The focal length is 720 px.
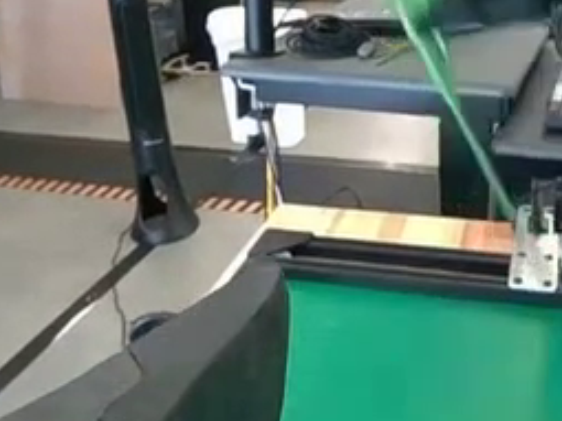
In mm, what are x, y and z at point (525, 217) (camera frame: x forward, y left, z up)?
(855, -304, -9)

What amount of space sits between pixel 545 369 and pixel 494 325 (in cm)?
7.7

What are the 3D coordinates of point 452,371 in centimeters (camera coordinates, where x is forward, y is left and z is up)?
(65.1, -15.9, -14.8)

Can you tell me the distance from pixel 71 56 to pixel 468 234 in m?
3.551

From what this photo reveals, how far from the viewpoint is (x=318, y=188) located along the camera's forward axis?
9.728 ft

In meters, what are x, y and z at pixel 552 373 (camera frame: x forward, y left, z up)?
(0.631, -0.247, -0.149)

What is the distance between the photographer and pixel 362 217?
911 millimetres

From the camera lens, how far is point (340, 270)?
80.9 cm

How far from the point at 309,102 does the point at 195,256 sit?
5.209 feet

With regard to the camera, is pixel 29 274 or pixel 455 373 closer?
pixel 455 373

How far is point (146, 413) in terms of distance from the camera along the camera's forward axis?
6.5cm

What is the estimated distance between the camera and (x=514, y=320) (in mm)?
705

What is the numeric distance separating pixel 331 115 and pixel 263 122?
247.4 centimetres

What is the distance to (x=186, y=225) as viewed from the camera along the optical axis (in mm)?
2759

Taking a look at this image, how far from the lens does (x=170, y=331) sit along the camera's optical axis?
0.272 ft

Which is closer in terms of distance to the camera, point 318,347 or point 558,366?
point 558,366

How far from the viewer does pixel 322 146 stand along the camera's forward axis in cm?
335.4

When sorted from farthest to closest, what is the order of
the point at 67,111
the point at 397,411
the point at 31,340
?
the point at 67,111 → the point at 31,340 → the point at 397,411

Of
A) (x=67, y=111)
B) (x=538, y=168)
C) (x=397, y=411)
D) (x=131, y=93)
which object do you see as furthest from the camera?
(x=67, y=111)

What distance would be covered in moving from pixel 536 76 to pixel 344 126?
2.439m

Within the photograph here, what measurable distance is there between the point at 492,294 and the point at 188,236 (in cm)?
207.5

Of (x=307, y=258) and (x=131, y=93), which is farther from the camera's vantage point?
(x=131, y=93)

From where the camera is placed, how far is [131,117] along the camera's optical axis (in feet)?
8.595
